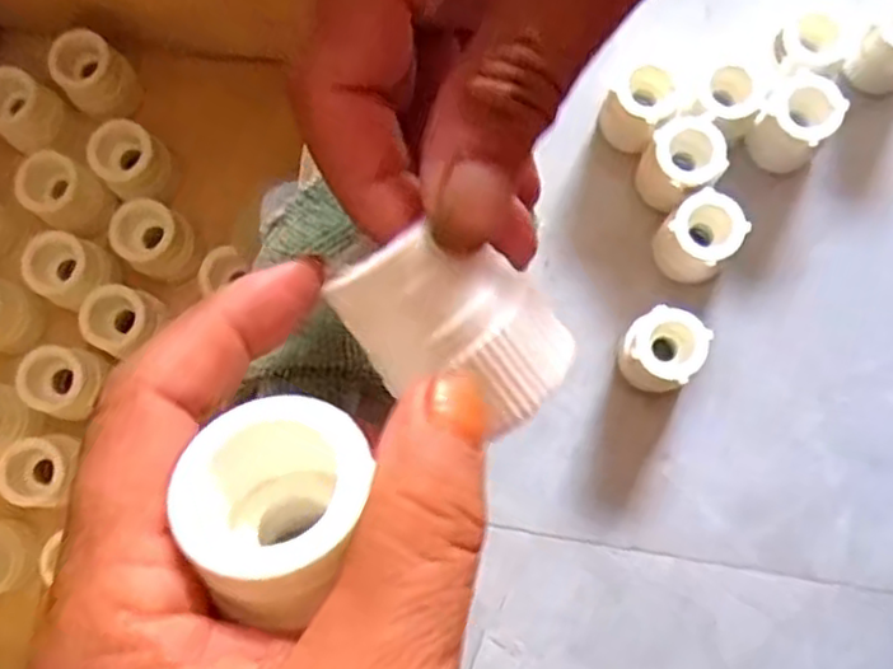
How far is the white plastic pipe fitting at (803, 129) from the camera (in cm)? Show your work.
Edge pixels: (833, 81), (756, 165)
Actual span ≈ 6.2 cm
Apparent span = √((833 − 756)² + (165 − 81)²) = 114 px
Focal length ≈ 880 px
Distance = focal length × actual span ÷ apparent span = 880 × 6.2 ÷ 114 = 47.9 cm
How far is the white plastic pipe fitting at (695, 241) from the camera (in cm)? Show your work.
Edge pixels: (663, 274), (736, 202)
Actual span ≈ 5.5 cm
Apparent span = √((736 − 663)² + (274 − 202)²) = 103 px
Distance = focal length × actual span ÷ apparent span = 880 × 5.5 ÷ 103 = 47.0 cm
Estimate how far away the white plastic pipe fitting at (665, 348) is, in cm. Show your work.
Edge pixels: (691, 313), (634, 387)
Actual span ≈ 4.9 cm
Apparent span = √((691 − 634)² + (387 − 313)²) = 93 px
Distance = focal length × actual span ÷ apparent span = 880 × 4.9 ÷ 93 = 46.4 cm
